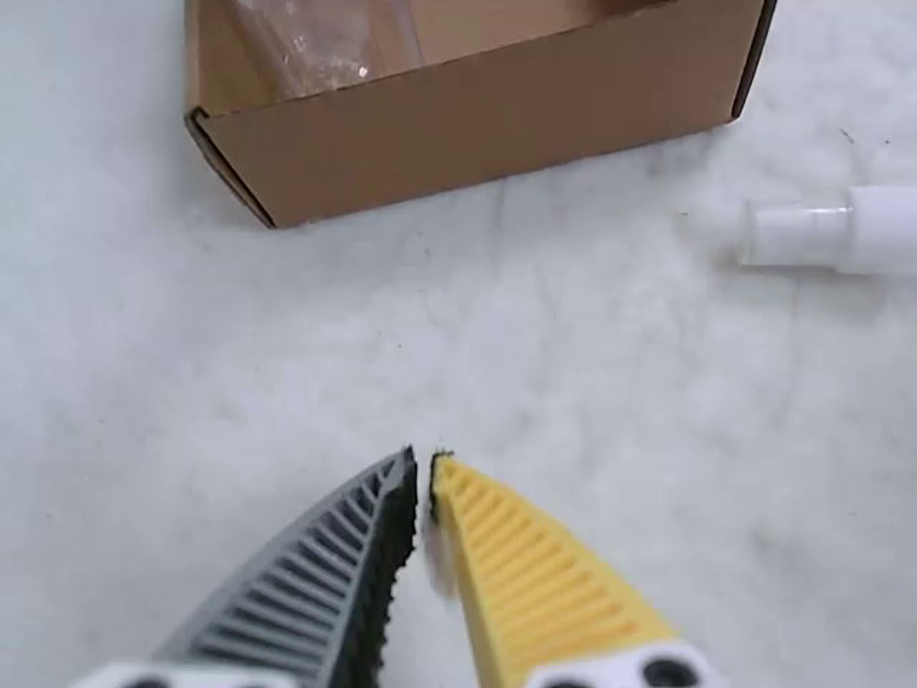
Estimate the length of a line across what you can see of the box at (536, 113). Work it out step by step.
Real size ≈ 16.4 cm
Endpoints: (185, 113), (740, 113)
Apparent size = 740 - 185 = 555 px
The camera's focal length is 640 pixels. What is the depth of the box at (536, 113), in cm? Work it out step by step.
Distance from the camera = focal length * real size / apparent size = 640 * 16.4 / 555 = 18.9 cm
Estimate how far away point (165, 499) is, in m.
0.186
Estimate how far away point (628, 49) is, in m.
0.172
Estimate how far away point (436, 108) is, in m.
0.180
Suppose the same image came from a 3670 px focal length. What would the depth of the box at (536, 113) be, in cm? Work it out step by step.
Distance from the camera = focal length * real size / apparent size = 3670 * 16.4 / 555 = 108.4 cm
